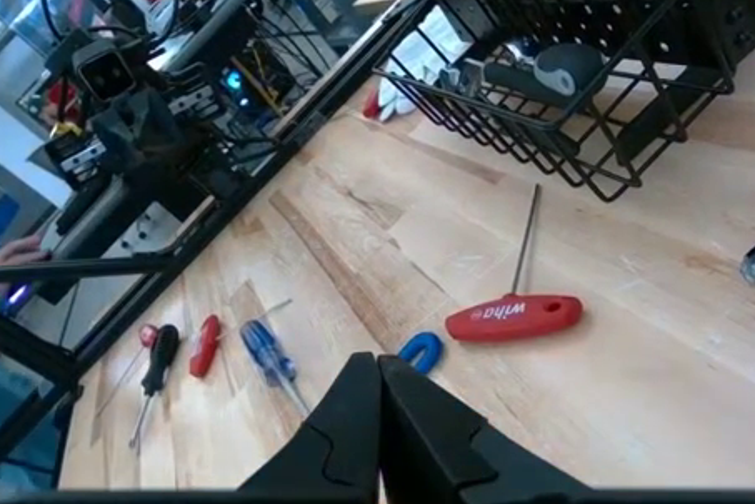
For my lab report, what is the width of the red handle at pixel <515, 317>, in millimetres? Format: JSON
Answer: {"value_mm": 23}
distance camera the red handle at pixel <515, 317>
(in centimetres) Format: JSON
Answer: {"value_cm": 27.7}
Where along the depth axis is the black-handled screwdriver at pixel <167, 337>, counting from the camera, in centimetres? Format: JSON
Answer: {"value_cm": 59.8}
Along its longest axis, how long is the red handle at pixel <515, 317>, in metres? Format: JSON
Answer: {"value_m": 0.076}
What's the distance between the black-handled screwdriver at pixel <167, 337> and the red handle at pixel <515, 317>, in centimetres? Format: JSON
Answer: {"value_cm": 42.2}
